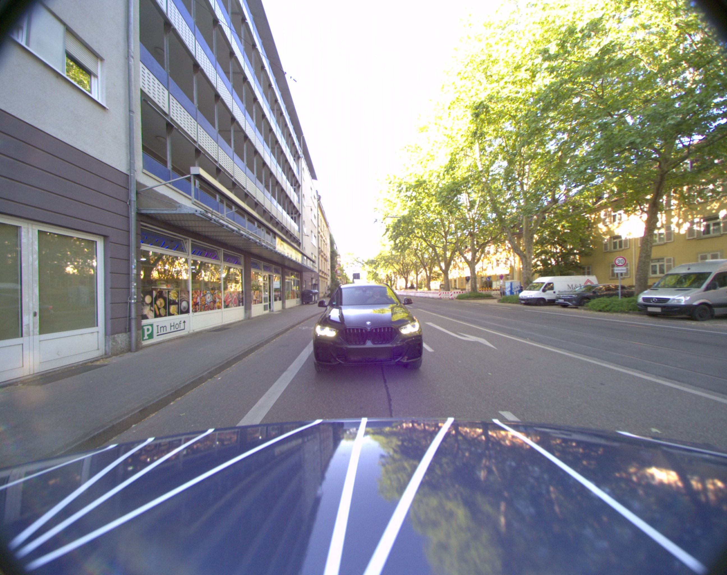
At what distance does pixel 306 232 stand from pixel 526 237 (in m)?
21.7

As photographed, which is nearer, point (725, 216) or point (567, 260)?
point (725, 216)

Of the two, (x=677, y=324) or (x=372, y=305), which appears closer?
(x=372, y=305)

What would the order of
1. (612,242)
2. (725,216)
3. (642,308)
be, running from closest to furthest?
(642,308) < (725,216) < (612,242)

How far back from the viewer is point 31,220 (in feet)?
13.0

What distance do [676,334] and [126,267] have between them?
15533 millimetres

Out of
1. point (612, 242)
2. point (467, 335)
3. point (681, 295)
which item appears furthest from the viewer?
point (612, 242)

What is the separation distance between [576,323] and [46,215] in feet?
51.5

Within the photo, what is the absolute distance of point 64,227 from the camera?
14.5 ft

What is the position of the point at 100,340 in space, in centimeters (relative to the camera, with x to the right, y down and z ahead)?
(-527, 99, 509)

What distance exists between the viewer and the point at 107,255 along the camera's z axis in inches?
203

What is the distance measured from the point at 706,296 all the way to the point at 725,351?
7.80 metres

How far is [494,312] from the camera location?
631 inches

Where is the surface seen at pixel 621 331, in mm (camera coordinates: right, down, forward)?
(8861, 1411, 8828)

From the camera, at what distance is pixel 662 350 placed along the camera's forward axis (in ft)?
20.3

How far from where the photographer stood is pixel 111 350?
5.22m

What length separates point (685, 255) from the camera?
848 inches

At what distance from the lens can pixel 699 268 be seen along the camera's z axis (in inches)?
450

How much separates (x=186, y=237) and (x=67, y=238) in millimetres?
3213

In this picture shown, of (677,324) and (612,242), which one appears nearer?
(677,324)

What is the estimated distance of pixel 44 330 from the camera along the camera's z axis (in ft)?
13.9

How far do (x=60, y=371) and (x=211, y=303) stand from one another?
4812 mm

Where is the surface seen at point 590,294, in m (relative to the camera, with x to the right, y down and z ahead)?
(15.23, 0.30, 17.22)
